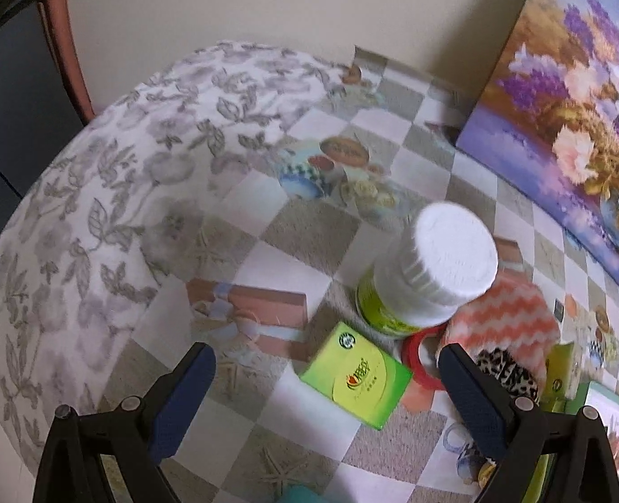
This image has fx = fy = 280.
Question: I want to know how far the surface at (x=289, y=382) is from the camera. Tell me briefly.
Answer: The camera depth at the surface at (x=289, y=382) is 17.6 cm.

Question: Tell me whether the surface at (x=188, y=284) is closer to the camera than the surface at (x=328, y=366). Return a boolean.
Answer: false

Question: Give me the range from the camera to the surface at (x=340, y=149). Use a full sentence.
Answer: In camera coordinates, the surface at (x=340, y=149) has a depth of 27.9 cm.

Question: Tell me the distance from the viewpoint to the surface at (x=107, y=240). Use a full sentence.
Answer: From the lens, the surface at (x=107, y=240) is about 21.1 cm away.

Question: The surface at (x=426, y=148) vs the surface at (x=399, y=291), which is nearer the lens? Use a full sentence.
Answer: Comparing the surface at (x=426, y=148) and the surface at (x=399, y=291), the smaller distance from the camera belongs to the surface at (x=399, y=291).

